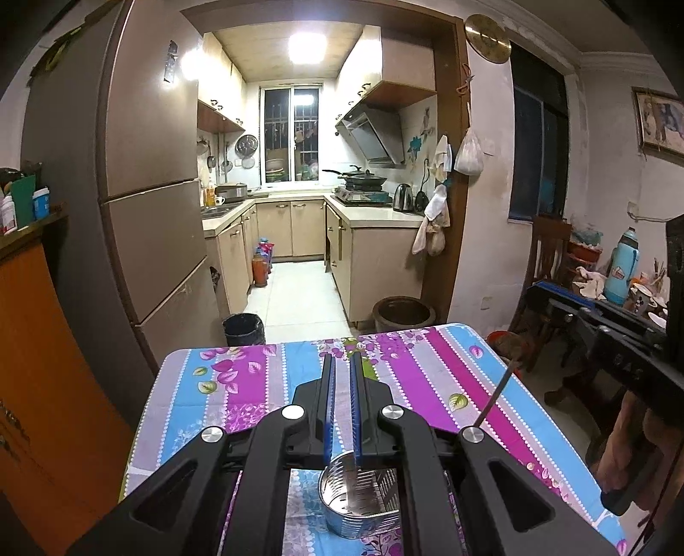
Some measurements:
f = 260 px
depth at the chair near column 551, row 248 (centimetres): 144
the brown pot near column 404, row 312 distance from lens (centimetres): 168
point-to-point distance the brown pot near column 404, row 312–the chair near column 551, row 248 (centimetres): 122
distance camera to the shiny metal utensil holder near column 360, row 505 (centimetres): 26
the tall fridge near column 148, row 213 distance from lens (centimetres): 60
estimated 3D distance, the tall fridge near column 148, row 213 to the shiny metal utensil holder near column 360, row 505 (centimetres): 85
farther one between the striped floral tablecloth near column 213, row 385 and the spot at pixel column 214, row 150: spot at pixel column 214, row 150
the spot at pixel column 273, row 339-the spot at pixel column 520, row 226 closer to camera: spot at pixel column 520, row 226
